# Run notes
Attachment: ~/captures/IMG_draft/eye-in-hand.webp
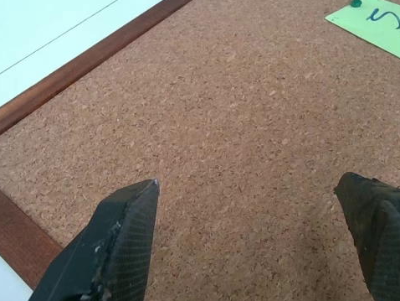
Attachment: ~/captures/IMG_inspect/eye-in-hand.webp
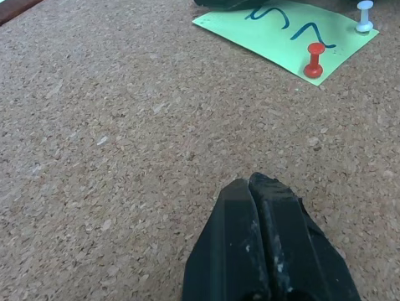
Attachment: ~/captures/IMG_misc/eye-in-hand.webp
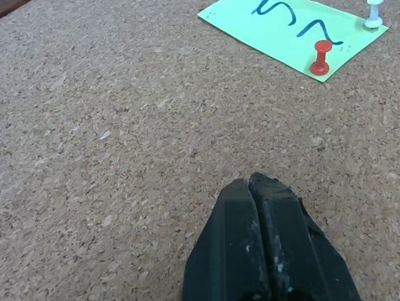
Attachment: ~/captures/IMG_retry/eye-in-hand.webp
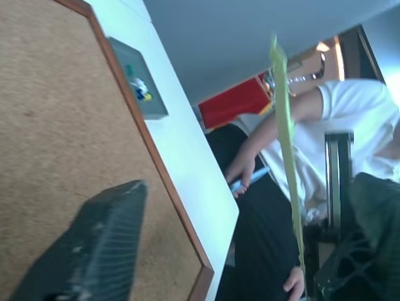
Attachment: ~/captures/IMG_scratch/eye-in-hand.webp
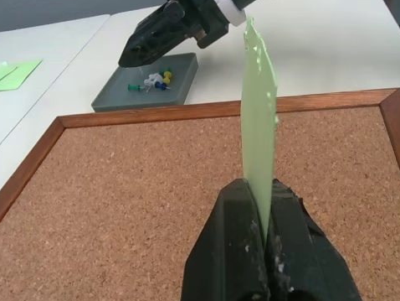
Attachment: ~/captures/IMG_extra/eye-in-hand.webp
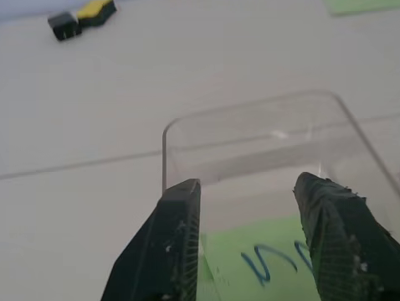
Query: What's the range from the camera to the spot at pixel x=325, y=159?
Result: 0.226 m.
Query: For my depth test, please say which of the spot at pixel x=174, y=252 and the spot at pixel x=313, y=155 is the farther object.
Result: The spot at pixel x=313, y=155.
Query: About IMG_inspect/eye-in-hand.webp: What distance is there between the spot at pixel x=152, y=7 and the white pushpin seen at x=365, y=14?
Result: 0.113 m.
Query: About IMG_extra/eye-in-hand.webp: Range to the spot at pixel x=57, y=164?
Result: 0.284 m.
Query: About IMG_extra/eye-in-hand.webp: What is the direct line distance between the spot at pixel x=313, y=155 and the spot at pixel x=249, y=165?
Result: 0.047 m.
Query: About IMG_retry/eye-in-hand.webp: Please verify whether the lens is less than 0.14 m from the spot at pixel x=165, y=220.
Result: No.
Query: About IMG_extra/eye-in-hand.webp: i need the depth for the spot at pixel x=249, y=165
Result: 0.236 m.
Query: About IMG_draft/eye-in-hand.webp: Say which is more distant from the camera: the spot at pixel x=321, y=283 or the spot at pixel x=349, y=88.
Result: The spot at pixel x=349, y=88.
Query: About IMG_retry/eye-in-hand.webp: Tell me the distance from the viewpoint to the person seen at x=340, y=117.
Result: 0.971 m.
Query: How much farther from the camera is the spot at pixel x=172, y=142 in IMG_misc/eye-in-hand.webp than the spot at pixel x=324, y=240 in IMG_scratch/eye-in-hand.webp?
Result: 0.056 m.
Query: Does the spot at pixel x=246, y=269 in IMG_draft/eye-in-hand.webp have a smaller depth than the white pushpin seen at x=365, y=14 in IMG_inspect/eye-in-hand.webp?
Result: Yes.
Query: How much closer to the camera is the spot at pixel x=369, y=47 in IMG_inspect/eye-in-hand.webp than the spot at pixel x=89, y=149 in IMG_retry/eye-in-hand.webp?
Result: 0.077 m.
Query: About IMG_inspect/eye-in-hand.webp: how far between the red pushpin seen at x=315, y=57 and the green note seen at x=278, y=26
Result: 0.043 m.
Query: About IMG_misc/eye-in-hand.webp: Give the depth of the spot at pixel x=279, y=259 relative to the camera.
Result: 0.059 m.
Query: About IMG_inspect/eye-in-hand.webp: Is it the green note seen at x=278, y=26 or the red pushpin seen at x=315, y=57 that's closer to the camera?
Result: The red pushpin.
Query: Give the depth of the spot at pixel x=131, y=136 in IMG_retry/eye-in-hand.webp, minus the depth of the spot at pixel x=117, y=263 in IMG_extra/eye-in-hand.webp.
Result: 0.231 m.
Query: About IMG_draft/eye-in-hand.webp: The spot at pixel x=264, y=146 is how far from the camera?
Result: 0.161 m.
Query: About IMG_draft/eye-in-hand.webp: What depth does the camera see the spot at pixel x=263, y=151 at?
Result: 0.159 m.
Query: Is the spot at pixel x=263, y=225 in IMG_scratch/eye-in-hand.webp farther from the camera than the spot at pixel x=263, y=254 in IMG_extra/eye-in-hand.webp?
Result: No.
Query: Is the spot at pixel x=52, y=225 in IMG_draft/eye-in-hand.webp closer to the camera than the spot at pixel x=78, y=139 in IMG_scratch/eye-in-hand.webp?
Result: Yes.
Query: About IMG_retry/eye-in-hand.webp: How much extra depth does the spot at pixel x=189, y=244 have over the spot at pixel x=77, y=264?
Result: 0.249 m.
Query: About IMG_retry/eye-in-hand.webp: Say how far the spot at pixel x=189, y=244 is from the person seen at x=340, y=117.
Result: 0.813 m.
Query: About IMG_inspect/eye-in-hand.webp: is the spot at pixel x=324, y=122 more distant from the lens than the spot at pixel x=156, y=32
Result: No.
